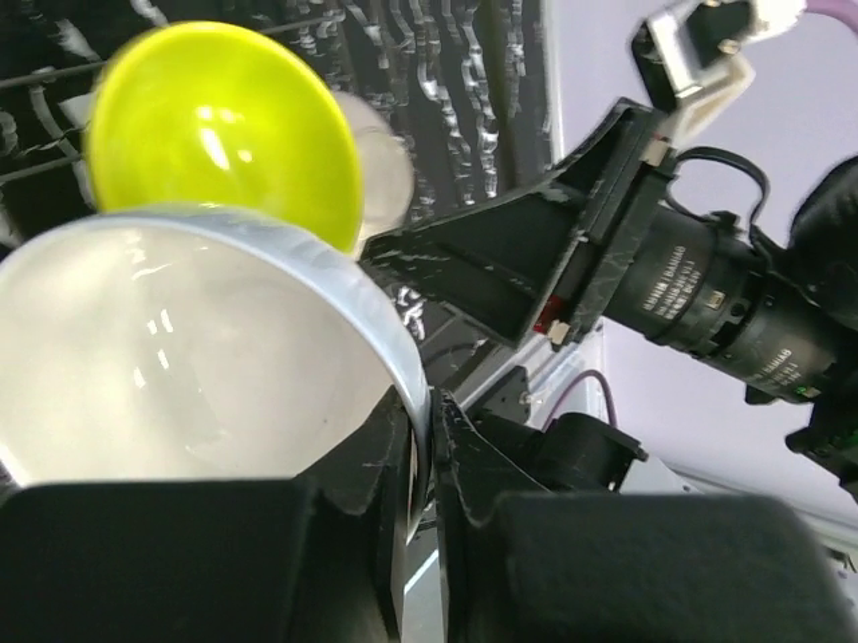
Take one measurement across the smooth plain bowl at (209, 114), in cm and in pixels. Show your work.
Physical span ~ 10.4 cm
Edge pixels: (94, 105), (354, 149)
Apparent span = sqrt((354 - 94)**2 + (149 - 105)**2) = 264 px
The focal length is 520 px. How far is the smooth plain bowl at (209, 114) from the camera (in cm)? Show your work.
Distance from the camera = focal length * physical span / apparent span = 520 * 10.4 / 264 = 20.5 cm
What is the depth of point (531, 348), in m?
0.577
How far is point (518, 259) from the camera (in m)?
0.210
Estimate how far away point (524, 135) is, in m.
0.499
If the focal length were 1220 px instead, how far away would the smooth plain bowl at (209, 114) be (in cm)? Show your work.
Distance from the camera = focal length * physical span / apparent span = 1220 * 10.4 / 264 = 48.1 cm
